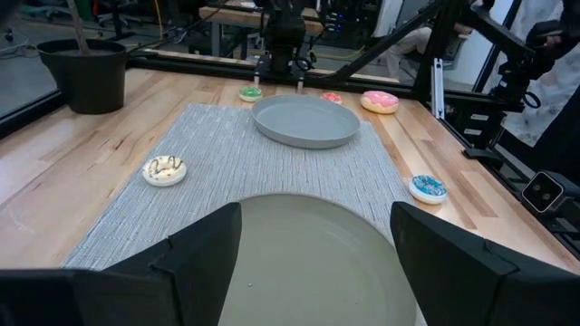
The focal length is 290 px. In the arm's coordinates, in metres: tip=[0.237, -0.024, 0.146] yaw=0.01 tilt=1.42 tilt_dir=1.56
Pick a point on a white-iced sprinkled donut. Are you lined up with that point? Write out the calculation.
White-iced sprinkled donut: pixel (164, 167)
Where the gripper would land if lowered vertically: below the image
Gap right in the image ≈ -0.152 m
Gap up in the image ≈ 0.222 m
Image right, in the arm's axes = (cos(yaw), sin(yaw)) = (cos(0.01), sin(0.01)) = (1.000, 0.010)
Image up, in the arm's axes = (-sin(yaw), cos(yaw)) = (-0.010, 1.000)
Move = gap right × image right + gap up × image up = -0.152 × (1.000, 0.010) + 0.222 × (-0.010, 1.000) = (-0.154, 0.220) m
Goal = tip + move = (0.237, -0.024) + (-0.154, 0.220) = (0.083, 0.196) m
Distance to move = √((-0.154)² + 0.220²) = 0.269 m
Lined up (within 0.02 m)? 0.269 ≥ 0.02, so no
